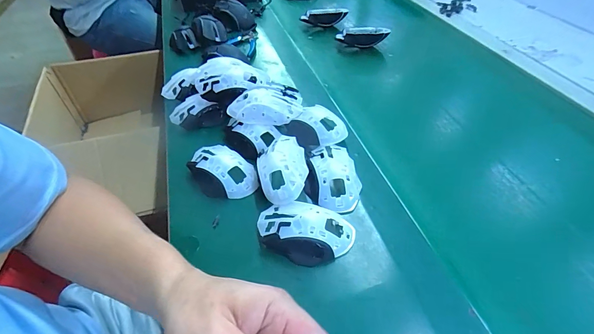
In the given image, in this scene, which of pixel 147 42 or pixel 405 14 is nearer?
pixel 405 14

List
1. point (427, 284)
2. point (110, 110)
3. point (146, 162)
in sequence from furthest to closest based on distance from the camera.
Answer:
point (110, 110) → point (146, 162) → point (427, 284)

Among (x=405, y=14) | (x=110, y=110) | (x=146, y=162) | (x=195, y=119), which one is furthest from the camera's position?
(x=110, y=110)

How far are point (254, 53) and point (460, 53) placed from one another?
1.575ft

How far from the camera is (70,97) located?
3.115 ft

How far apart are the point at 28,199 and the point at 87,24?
4.158 ft

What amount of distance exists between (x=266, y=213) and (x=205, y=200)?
9.8cm

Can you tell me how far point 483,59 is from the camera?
0.696 m

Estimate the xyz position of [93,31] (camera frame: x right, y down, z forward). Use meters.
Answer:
(-0.798, -0.531, 1.255)

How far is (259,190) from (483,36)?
26.96 inches

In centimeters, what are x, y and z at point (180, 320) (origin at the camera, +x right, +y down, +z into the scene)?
(-7.6, 10.0, 20.8)

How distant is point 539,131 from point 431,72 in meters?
0.268

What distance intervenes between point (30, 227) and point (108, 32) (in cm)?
120.0

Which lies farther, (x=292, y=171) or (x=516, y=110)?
(x=516, y=110)

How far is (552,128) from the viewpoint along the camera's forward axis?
59.9cm

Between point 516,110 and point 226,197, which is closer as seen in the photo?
point 226,197

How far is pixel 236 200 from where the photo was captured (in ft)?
1.446

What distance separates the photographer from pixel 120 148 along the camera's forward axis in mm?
701

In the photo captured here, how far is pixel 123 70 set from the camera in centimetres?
99.0

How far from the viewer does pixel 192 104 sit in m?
0.552

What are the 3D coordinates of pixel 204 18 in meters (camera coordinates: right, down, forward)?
(-0.219, -0.352, 0.758)

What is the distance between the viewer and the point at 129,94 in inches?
40.16

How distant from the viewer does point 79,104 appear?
101.2cm
